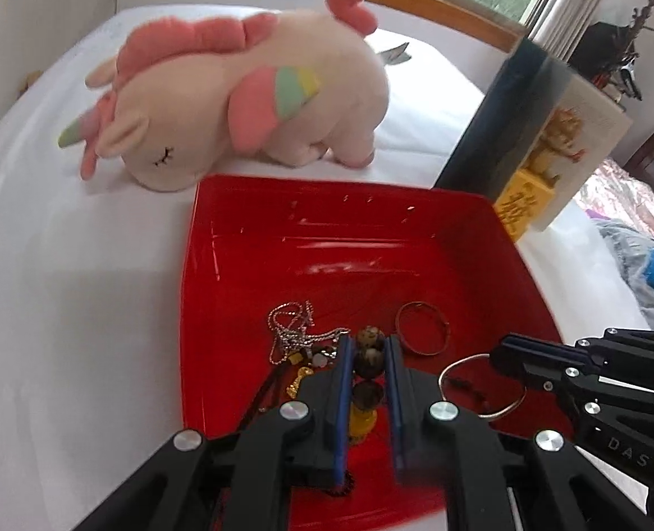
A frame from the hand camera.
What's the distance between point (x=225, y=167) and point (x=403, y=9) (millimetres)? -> 1655mm
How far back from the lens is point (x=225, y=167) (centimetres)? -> 33.2cm
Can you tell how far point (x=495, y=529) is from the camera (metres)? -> 0.040m
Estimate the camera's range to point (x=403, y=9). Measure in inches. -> 53.8in
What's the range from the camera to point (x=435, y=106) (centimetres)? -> 56.3cm
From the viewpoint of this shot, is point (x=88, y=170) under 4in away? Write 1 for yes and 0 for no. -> 0
